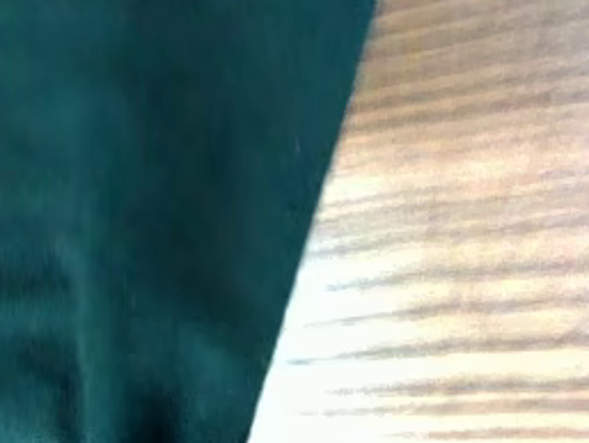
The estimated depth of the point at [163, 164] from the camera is 15.5 centimeters.
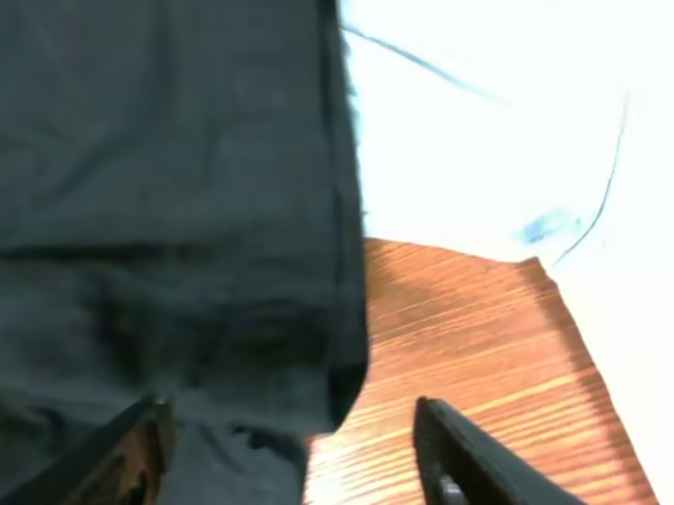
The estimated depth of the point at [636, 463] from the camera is 23.9 centimeters.
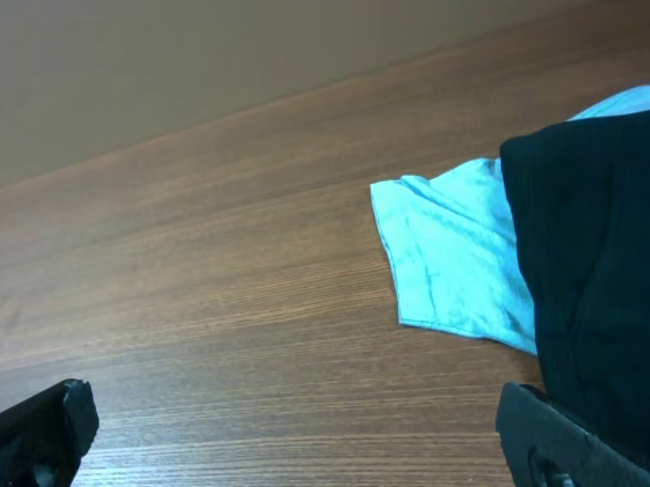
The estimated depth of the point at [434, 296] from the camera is 28.6 centimeters.
